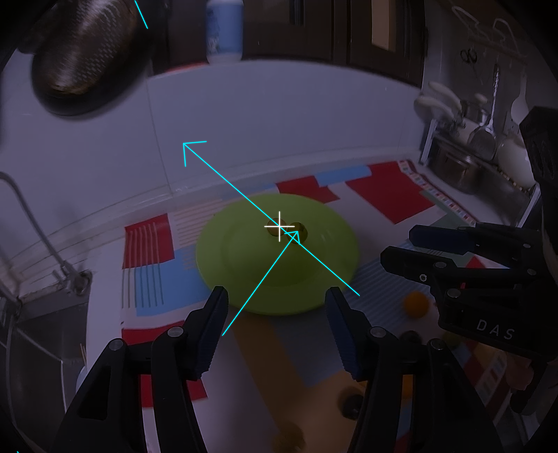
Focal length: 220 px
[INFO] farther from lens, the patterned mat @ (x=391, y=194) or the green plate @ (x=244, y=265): patterned mat
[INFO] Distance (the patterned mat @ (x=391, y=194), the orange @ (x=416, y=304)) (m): 0.280
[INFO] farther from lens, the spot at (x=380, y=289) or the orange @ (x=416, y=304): spot at (x=380, y=289)
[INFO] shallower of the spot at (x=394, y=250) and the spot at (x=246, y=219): spot at (x=394, y=250)
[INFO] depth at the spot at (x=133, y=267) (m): 0.259
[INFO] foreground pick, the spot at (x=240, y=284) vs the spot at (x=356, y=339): spot at (x=356, y=339)
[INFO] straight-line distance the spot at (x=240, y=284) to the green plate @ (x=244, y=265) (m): 0.034
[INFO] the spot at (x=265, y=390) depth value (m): 0.164
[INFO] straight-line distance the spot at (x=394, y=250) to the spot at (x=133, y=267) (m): 0.318
